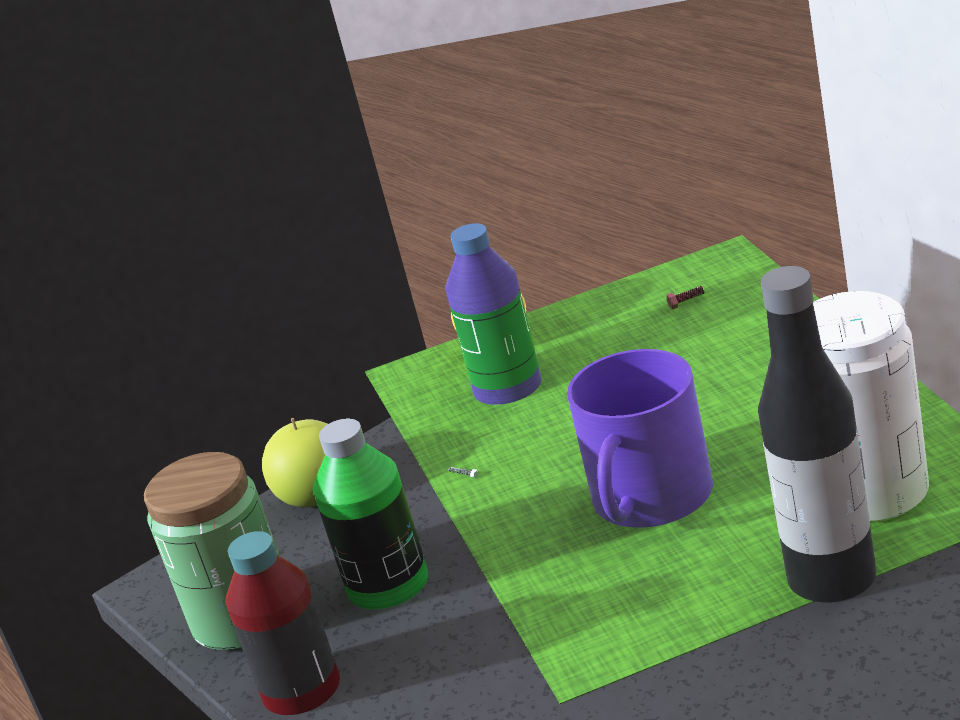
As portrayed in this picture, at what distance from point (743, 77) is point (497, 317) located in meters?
2.456

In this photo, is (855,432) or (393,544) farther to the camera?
(393,544)

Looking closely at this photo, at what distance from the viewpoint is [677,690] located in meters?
1.119

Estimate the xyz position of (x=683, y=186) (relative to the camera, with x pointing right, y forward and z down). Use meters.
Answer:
(0.391, 3.358, -0.334)

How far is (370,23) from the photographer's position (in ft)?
14.282

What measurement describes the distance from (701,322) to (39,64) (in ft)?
2.106

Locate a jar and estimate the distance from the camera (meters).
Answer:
(201, 535), 1.202 meters

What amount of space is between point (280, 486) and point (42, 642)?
0.520m

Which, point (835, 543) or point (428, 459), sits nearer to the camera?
point (835, 543)

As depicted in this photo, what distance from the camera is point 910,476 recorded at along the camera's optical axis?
1202mm

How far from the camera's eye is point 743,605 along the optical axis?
1175 mm

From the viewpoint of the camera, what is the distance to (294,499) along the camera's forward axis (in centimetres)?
137.3

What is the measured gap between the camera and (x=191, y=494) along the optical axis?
1210 millimetres

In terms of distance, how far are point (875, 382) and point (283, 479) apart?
471mm

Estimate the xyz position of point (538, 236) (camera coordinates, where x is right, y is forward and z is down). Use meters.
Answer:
(0.111, 3.314, -0.234)

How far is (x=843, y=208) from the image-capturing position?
5.808 ft

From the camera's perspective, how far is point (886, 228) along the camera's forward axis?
5.685 feet
